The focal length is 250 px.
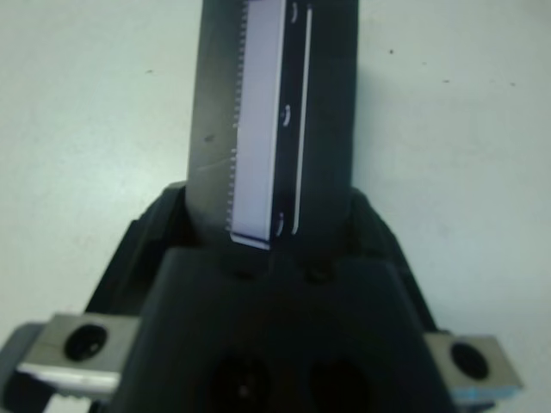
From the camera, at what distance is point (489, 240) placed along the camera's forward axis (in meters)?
0.13

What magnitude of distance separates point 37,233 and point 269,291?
0.13 m

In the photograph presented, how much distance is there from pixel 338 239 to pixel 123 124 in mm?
121

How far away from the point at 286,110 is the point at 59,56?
0.462 feet

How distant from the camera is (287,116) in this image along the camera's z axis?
3.59 inches

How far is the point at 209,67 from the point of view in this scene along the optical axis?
3.81 inches

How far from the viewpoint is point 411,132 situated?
134 millimetres

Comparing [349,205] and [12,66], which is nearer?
[349,205]

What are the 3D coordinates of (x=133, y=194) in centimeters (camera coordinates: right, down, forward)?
(-6.3, -0.7, 12.6)

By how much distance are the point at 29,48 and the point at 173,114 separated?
3.84 inches

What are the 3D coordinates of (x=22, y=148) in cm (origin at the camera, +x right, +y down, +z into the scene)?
(-12.5, -3.1, 13.1)

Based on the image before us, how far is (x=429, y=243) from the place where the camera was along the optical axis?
0.412 ft

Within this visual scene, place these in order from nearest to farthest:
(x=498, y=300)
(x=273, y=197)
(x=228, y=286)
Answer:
1. (x=228, y=286)
2. (x=273, y=197)
3. (x=498, y=300)

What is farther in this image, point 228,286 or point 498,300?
point 498,300

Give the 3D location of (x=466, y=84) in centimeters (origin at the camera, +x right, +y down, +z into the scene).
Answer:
(11.4, -6.8, 13.8)

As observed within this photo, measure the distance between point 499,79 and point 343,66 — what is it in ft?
0.38

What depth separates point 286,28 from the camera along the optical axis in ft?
0.32

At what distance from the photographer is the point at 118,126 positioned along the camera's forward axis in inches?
5.21

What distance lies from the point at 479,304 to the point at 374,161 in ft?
0.28

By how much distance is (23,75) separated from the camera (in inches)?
5.46

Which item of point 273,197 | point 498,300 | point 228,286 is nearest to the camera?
point 228,286

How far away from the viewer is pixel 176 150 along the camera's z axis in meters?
0.13
